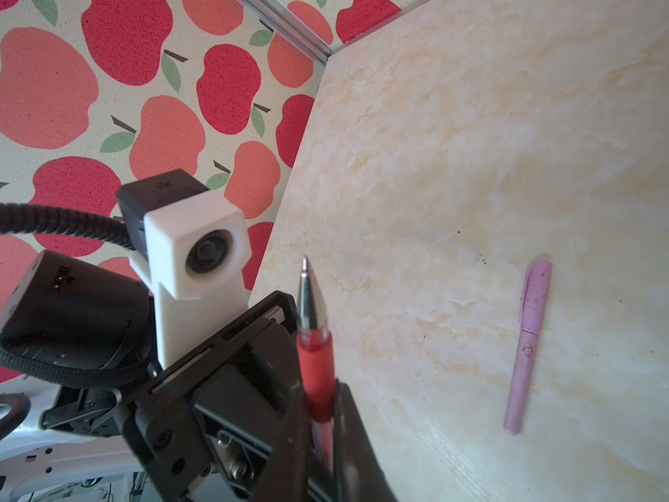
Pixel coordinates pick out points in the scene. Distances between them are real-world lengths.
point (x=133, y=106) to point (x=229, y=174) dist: 23 cm.
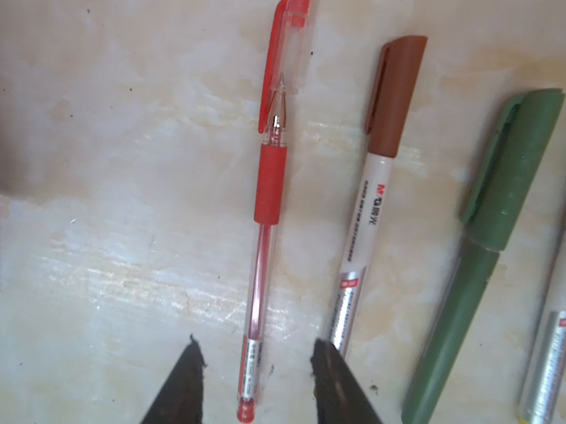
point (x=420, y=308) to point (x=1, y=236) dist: 18 cm.
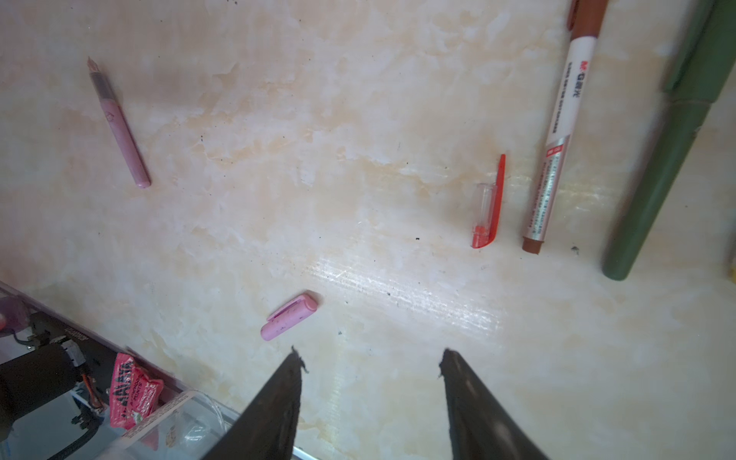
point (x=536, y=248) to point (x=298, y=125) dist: 17 cm.
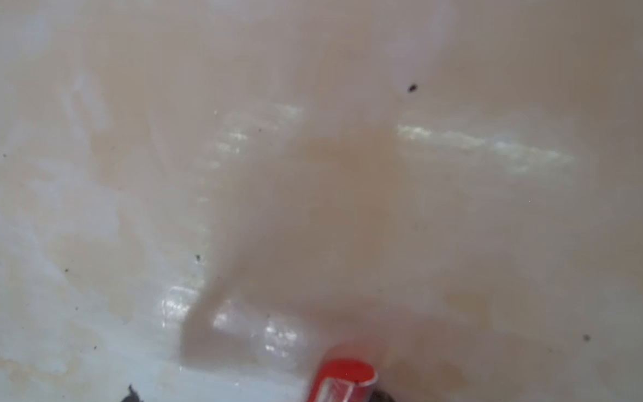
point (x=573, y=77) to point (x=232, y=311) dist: 9 cm.
